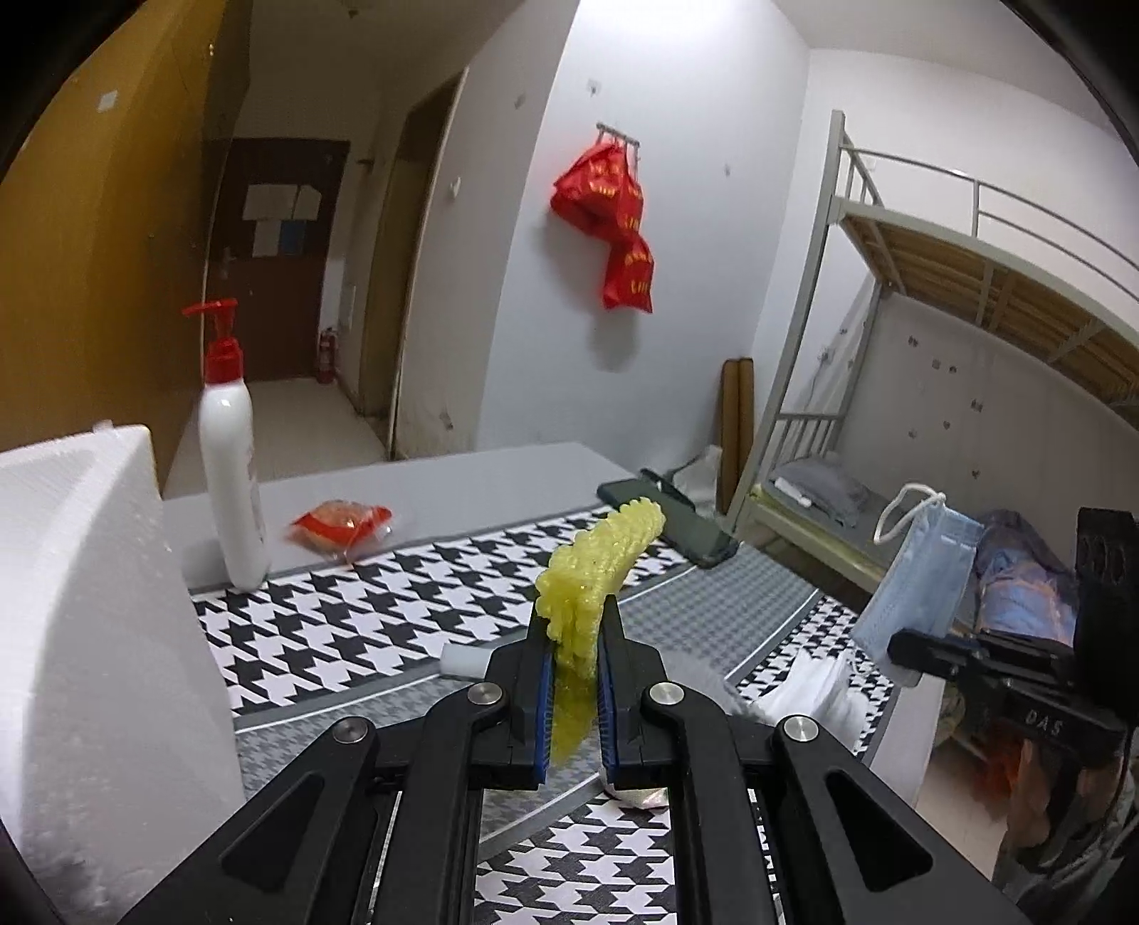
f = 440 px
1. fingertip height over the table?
13.2 cm
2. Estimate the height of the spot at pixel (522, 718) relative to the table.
14.8 cm
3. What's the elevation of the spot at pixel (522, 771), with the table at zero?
14.7 cm
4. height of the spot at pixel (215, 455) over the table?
10.7 cm
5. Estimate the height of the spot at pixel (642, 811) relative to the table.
0.0 cm
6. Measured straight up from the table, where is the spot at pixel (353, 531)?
2.3 cm
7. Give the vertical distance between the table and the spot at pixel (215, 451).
11.0 cm
